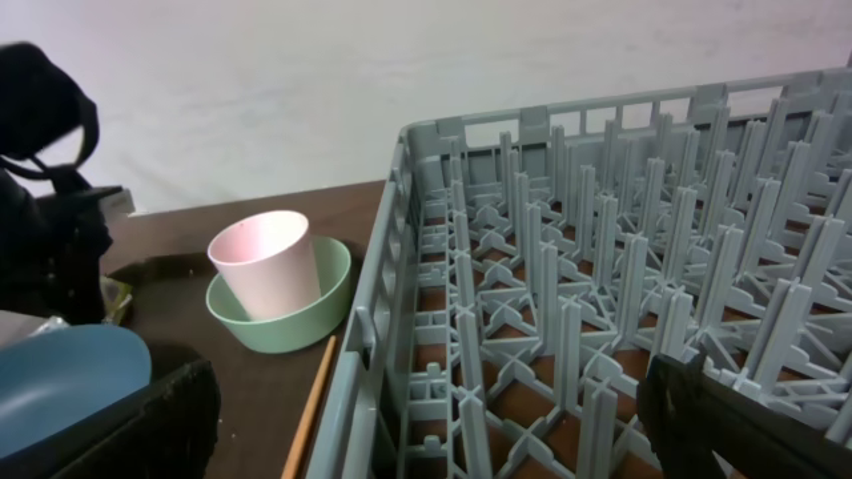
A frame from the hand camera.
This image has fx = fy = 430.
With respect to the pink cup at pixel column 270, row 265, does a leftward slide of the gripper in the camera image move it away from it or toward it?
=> toward it
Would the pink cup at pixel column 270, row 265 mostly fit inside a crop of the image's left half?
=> yes
